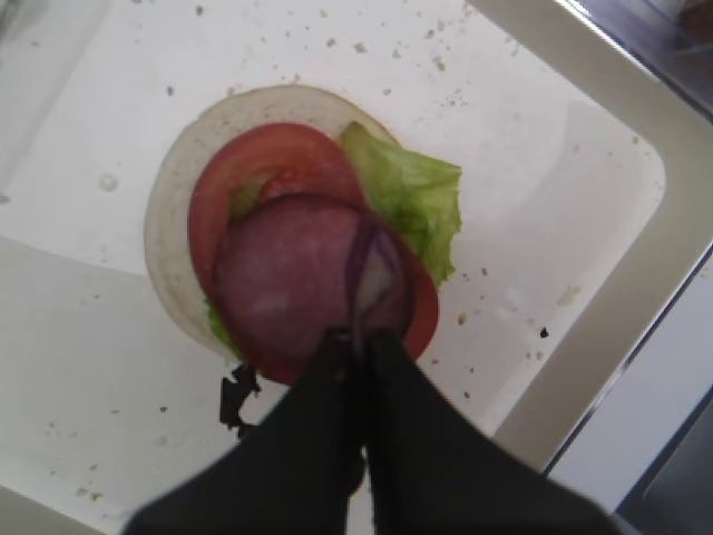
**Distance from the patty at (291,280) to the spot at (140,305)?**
Roughly 0.067 metres.

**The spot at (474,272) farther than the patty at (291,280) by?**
It's 0.045 metres deeper.

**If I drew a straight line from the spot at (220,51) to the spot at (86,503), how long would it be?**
Roughly 0.170 metres.

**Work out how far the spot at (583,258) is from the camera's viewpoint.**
It's roughly 0.207 metres from the lens.

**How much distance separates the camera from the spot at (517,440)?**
Roughly 0.212 metres.

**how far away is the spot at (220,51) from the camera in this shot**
Its depth is about 0.178 metres.

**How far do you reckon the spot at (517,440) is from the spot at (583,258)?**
0.075 metres or so.

